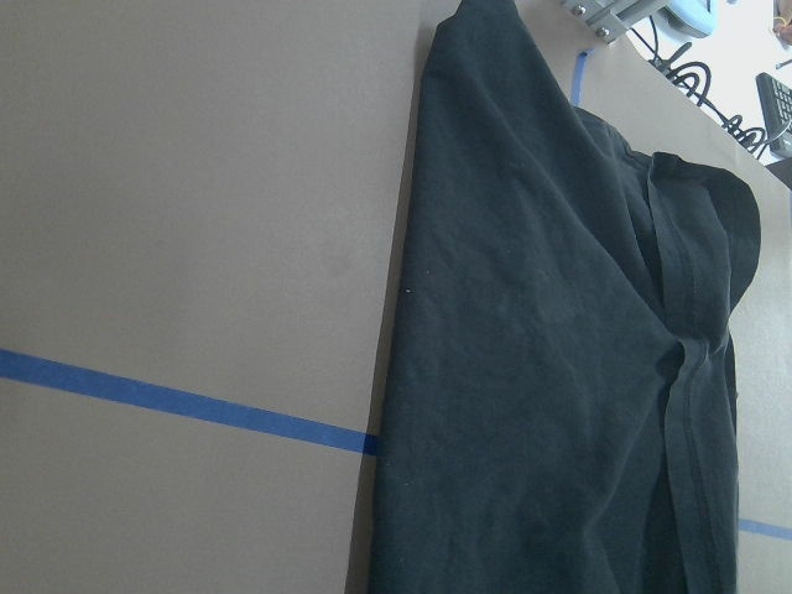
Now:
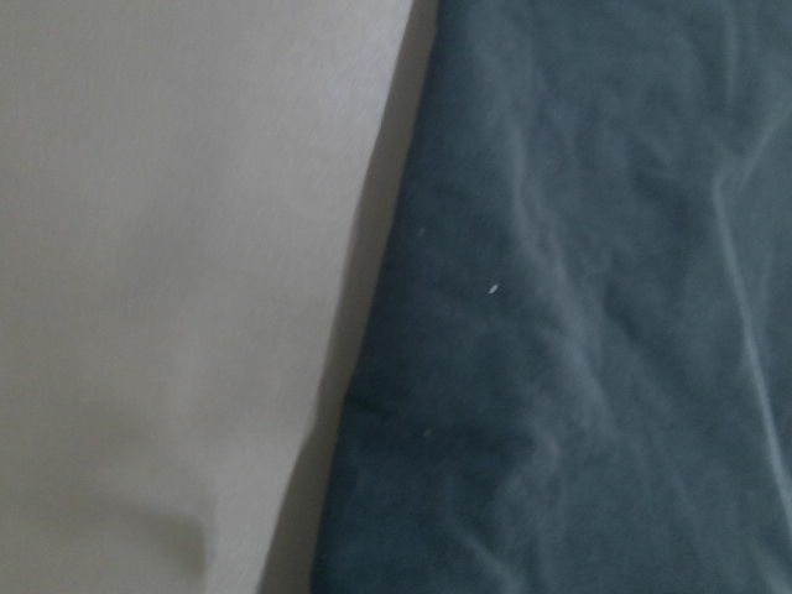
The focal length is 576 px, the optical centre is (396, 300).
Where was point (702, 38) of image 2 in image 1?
[557, 422]
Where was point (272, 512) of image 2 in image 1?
out of view
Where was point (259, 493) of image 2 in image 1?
out of view
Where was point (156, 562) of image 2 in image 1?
out of view
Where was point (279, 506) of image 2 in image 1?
out of view
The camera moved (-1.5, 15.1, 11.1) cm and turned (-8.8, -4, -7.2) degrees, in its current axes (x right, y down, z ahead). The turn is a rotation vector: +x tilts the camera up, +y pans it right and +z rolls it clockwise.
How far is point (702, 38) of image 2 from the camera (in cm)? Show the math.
Match in image 1: (557, 422)
Lens distortion: small
Corrected for the turn = (557, 422) rotated by (8.8, 4, 7.2) degrees = (586, 355)
Shift in y = 355 - 38 = 317 px
Pixels from centre = 355 - 300 = 55 px
Depth = (focal length × move down - pixels from centre × move ahead) / shift = (576 × 15.1 - 55 × 11.1) / 317 = (8697.6 - 610.5) / 317 = 8087.1 / 317 = 25.5 cm
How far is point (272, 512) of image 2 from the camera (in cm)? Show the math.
Match in image 1: out of view, so can't triangulate
Depth ≈ 15.8 cm
